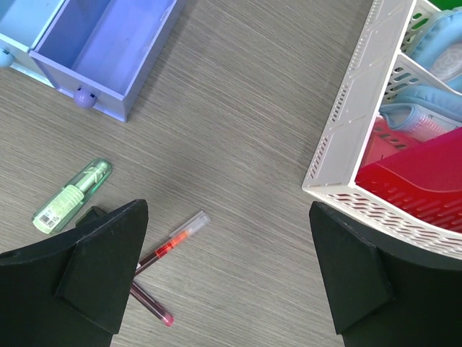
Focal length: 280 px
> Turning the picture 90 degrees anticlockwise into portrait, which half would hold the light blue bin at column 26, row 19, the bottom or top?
Bottom
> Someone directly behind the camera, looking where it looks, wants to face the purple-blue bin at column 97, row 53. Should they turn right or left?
Left
